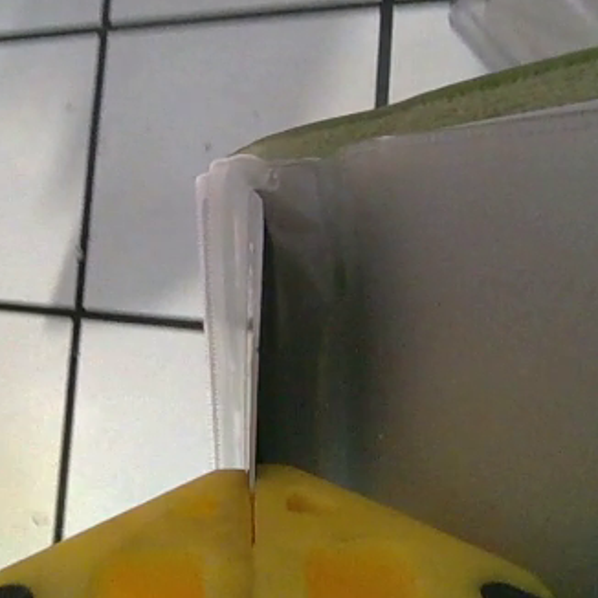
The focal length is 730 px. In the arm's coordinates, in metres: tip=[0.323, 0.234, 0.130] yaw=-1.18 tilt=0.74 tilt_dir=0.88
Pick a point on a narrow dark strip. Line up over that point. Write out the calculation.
Narrow dark strip: pixel (65, 446)
Going straight down, the gripper lands at: (417, 432)
Gap right in the image ≈ -0.117 m
Gap up in the image ≈ -0.007 m
Image right, in the arm's axes = (cos(yaw), sin(yaw)) = (cos(-1.18), sin(-1.18)) = (0.381, -0.925)
Image up, in the arm's axes = (-sin(yaw), cos(yaw)) = (0.925, 0.381)
Move = gap right * image right + gap up * image up = -0.117 * (0.381, -0.925) + (-0.007) * (0.925, 0.381) = (-0.051, 0.106) m
New position = tip + move = (0.323, 0.234) + (-0.051, 0.106) = (0.272, 0.340) m
Distance to move = sqrt((-0.051)^2 + 0.106^2) = 0.118 m
Lined up before moving (within 0.02 m)? 0.118 >= 0.02, so no
